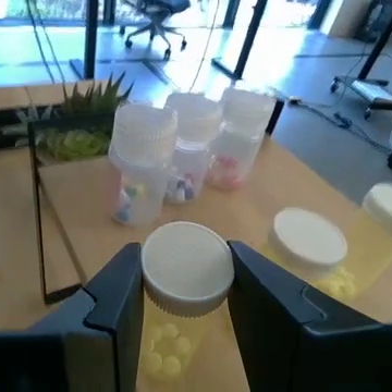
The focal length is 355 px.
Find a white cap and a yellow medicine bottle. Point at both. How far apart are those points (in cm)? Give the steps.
White cap: at (180, 261), depth ≈ 9.2 cm
Yellow medicine bottle: at (179, 294), depth ≈ 8.5 cm
Gap across the image ≈ 0.7 cm
Depth gap = 9.2 - 8.5 = 0.7 cm
Distance = √(gap across the image² + depth gap²) = √(0.7² + 0.7²) = 1.0 cm
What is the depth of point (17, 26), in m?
3.231
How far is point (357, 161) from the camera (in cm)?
228.6
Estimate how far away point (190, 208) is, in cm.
22.1
